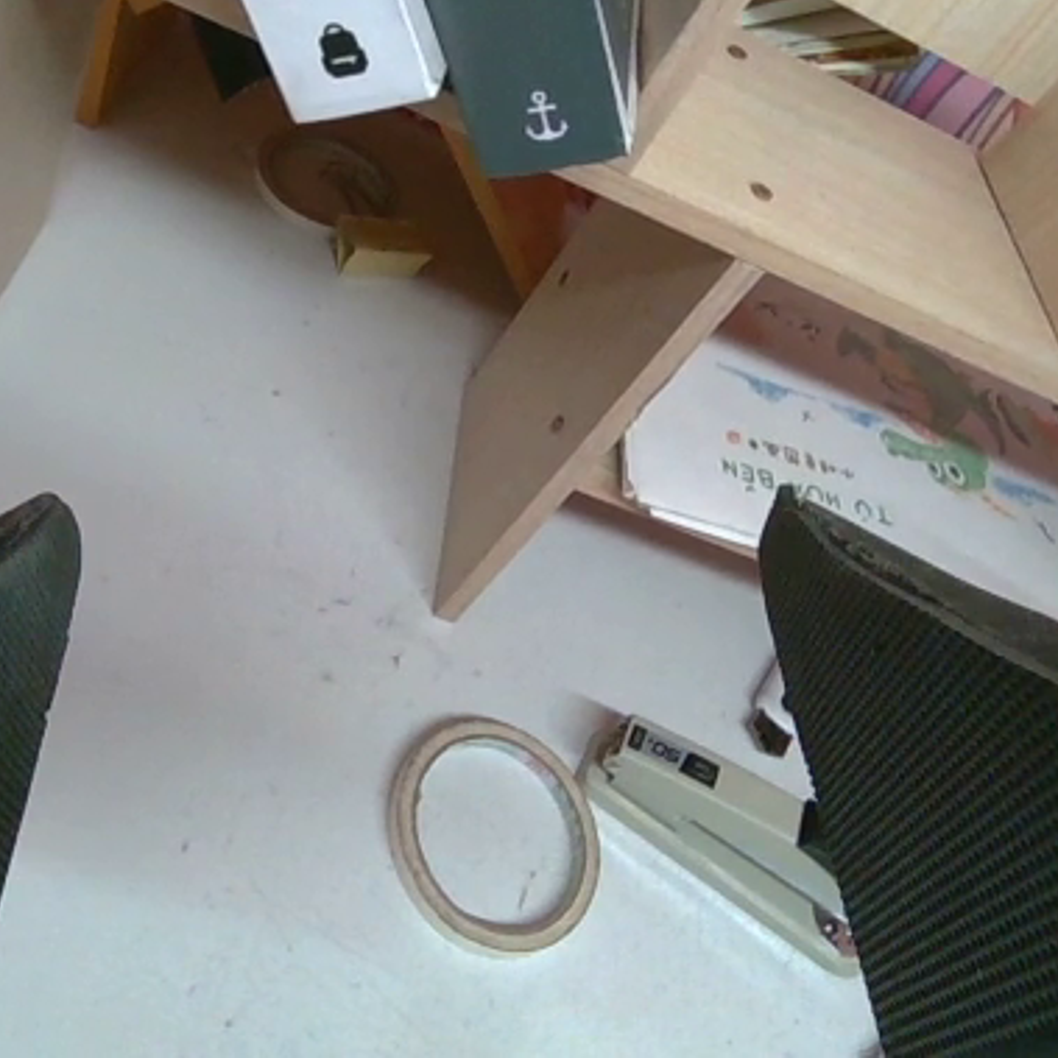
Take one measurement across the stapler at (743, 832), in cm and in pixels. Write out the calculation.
Real size ≈ 5.3 cm
Edges: (707, 884), (775, 789)
Size in pixels = sqrt((775 - 707)^2 + (884 - 789)^2) = 117 px
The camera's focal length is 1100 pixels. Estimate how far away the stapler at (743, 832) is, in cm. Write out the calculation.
Distance from the camera = focal length * real size / size in pixels = 1100 * 5.3 / 117 = 49.8 cm
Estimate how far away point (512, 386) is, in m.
0.525
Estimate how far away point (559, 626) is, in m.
0.536
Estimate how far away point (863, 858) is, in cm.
11.4
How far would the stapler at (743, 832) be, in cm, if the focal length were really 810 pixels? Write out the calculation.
Distance from the camera = focal length * real size / size in pixels = 810 * 5.3 / 117 = 36.7 cm
